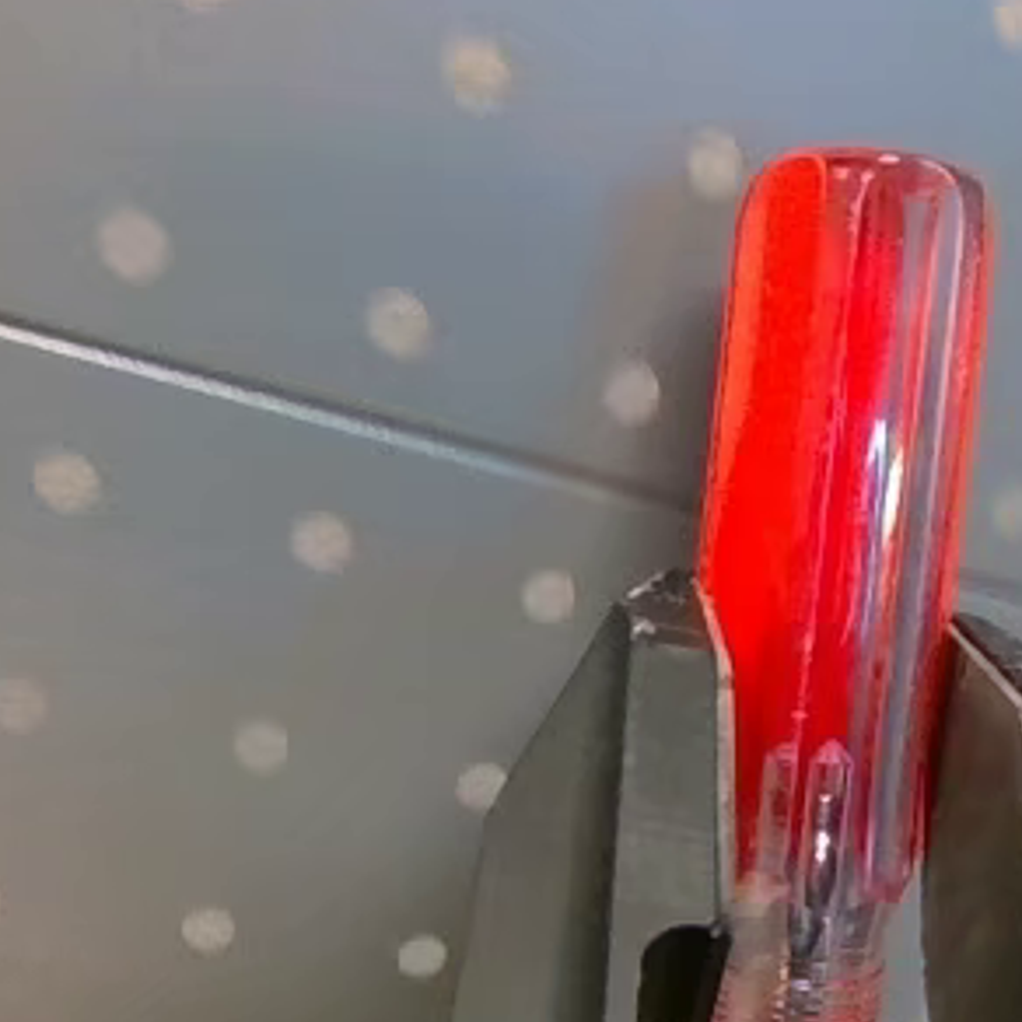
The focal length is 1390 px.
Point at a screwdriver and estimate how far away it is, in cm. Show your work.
Position in the image: (838, 498)
Opposite edges: (699, 582), (949, 612)
Size in the image = √((949 − 699)² + (612 − 582)²) = 252 px
Physical size ≈ 2.1 cm
Depth = focal length × physical size / size in the image = 1390 × 2.1 / 252 = 11.6 cm
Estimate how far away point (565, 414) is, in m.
0.136
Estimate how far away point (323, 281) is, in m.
0.125
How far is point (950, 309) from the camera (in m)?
0.112
